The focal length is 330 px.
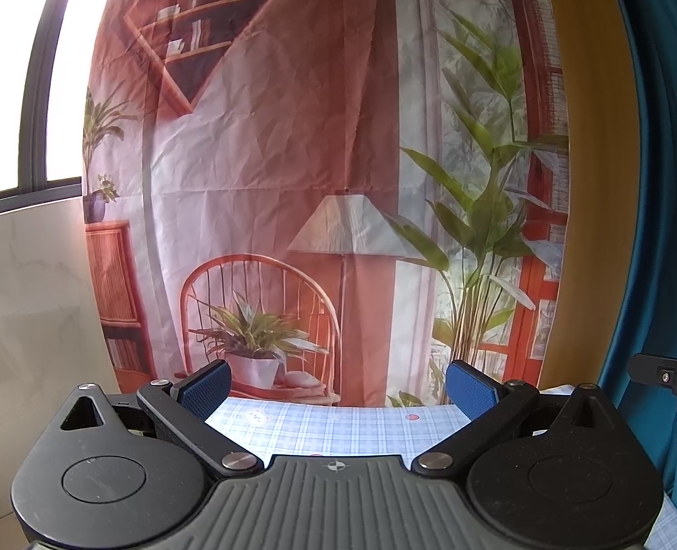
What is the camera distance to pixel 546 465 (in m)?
0.050

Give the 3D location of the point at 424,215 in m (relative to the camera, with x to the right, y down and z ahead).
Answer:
(0.162, -0.113, 0.620)

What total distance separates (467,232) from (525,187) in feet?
0.508

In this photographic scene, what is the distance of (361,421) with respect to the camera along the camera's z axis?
614 millimetres

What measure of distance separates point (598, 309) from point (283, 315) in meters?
0.726

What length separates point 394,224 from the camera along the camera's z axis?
63.1cm

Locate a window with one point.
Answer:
(54, 95)

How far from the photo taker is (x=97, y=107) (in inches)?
25.83

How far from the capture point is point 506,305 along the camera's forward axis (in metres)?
0.632

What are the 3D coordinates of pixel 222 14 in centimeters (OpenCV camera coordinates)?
(-26.8, -60.2, 56.8)

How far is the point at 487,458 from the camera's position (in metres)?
0.057

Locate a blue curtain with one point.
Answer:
(655, 206)

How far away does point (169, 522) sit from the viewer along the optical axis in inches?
1.52

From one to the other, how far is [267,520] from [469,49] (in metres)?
0.745

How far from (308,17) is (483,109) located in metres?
0.407

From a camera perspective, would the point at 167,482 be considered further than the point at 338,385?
No

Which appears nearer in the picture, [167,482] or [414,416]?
[167,482]

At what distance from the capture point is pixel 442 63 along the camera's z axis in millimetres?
545
